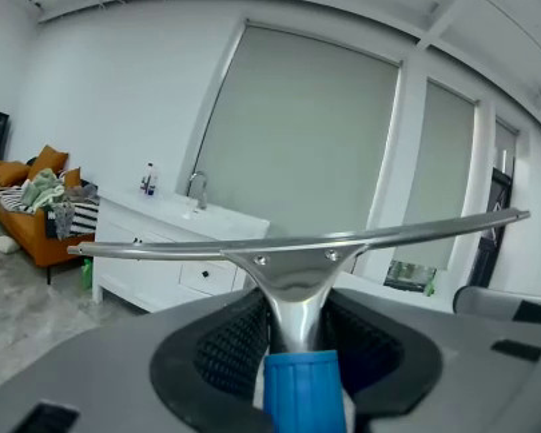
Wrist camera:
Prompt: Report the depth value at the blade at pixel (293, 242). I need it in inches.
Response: About 4.9 in.

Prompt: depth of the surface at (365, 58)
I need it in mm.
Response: Approximately 1450 mm.

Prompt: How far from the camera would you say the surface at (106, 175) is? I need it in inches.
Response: Roughly 62.4 in from the viewpoint.

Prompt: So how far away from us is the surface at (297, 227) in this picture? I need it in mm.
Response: About 1698 mm from the camera.

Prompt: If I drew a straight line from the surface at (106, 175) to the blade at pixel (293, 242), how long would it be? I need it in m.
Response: About 2.146 m.

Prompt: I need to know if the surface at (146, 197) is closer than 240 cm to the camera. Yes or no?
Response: yes

